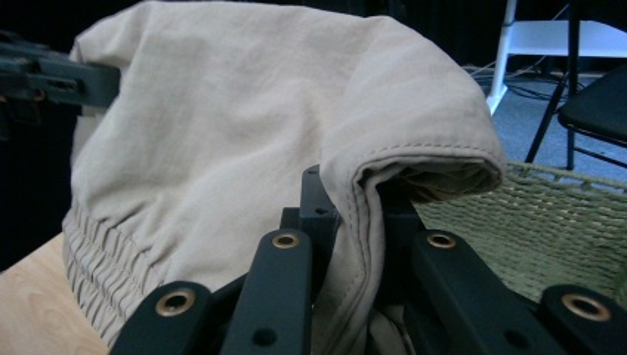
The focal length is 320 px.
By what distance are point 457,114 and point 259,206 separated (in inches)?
2.49

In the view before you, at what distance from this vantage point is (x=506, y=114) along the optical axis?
1611 millimetres

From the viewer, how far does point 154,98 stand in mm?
140

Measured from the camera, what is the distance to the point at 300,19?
131 millimetres

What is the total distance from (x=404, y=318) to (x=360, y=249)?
0.066 feet

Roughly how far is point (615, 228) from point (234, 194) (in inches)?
14.02

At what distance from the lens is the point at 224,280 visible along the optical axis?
0.096 meters

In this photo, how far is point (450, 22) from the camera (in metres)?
1.870

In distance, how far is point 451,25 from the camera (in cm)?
187.6

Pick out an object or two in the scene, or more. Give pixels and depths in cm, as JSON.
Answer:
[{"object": "basket", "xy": [546, 222], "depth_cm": 32.8}, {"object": "cloth", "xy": [222, 126], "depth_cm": 13.3}]

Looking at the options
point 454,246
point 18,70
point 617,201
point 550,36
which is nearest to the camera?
point 454,246

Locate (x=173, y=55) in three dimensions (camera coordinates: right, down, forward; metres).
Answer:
(-0.061, -0.053, 0.139)

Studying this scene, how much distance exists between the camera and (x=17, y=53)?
189 mm

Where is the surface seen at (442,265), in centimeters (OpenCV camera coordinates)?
(2.6, 1.7, 6.3)

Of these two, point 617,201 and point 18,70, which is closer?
point 18,70

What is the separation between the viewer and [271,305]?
0.054 metres

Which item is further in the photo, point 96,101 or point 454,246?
point 96,101

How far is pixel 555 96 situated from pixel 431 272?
107.3 cm
